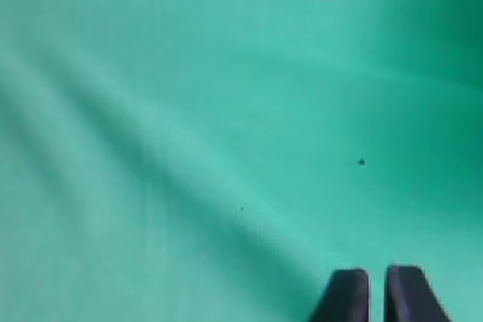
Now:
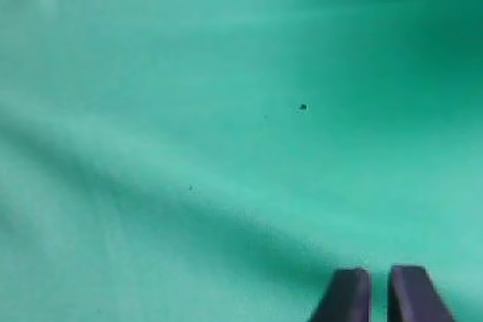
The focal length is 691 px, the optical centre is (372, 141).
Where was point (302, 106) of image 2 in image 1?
[361, 161]
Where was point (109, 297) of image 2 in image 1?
[140, 291]
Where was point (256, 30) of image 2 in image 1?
[331, 71]
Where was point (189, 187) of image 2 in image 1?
[238, 206]
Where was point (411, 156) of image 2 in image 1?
[453, 244]
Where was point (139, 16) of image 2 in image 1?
[224, 22]
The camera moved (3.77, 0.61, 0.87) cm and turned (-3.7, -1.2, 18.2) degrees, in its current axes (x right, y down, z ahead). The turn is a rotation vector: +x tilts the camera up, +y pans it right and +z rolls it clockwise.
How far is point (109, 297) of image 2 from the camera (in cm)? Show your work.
Match in image 1: (140, 291)
Lens distortion: small
Without the rotation = (140, 291) rotated by (3.7, 1.2, -18.2) degrees = (209, 306)
Parallax in x = 209 - 109 = 100 px
Pixels from centre = 209 - 372 = -163 px
Depth = (focal length * move right - pixels from centre * move ahead) / parallax = (691 * 3.77 - (-163) * 0.87) / 100 = (2605.07 - (-141.81)) / 100 = 2746.88 / 100 = 27.5 cm
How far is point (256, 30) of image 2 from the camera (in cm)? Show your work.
Match in image 1: (331, 71)
Lens distortion: small
Without the rotation = (331, 71) rotated by (3.7, 1.2, -18.2) degrees = (318, 41)
Parallax in x = 318 - 256 = 62 px
Pixels from centre = 318 - 372 = -54 px
Depth = (focal length * move right - pixels from centre * move ahead) / parallax = (691 * 3.77 - (-54) * 0.87) / 62 = (2605.07 - (-46.98)) / 62 = 2652.05 / 62 = 42.8 cm
